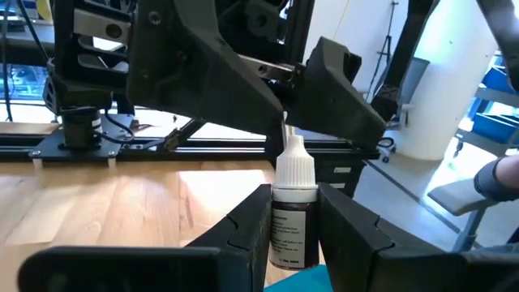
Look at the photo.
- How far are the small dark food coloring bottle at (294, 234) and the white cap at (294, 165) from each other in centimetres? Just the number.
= 2.5
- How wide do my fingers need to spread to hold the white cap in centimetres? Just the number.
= 1.4
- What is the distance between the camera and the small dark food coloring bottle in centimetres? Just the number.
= 9.3
